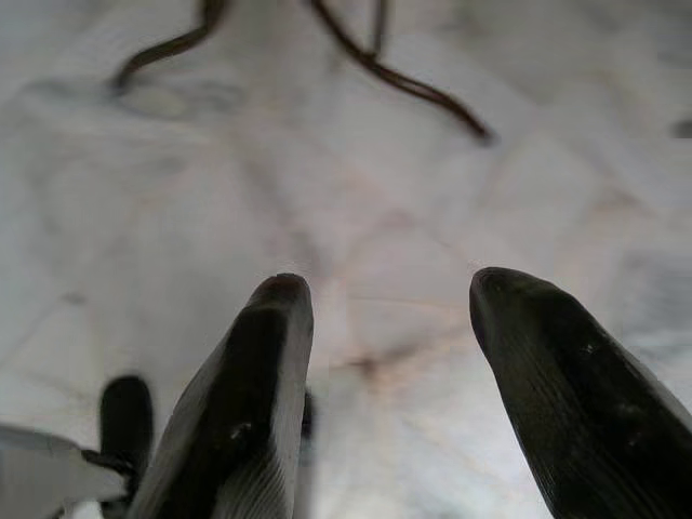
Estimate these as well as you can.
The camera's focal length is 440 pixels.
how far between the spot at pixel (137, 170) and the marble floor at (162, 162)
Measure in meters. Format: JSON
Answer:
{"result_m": 0.048}
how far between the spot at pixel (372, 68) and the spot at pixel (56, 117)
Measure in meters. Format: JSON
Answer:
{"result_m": 0.611}
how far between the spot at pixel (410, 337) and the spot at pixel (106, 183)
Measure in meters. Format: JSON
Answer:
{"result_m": 0.606}
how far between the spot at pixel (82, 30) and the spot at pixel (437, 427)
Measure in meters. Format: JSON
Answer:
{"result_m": 0.968}
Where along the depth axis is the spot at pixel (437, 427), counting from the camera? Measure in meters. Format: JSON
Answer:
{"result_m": 0.620}
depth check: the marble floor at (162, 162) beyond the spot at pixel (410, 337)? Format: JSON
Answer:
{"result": true}
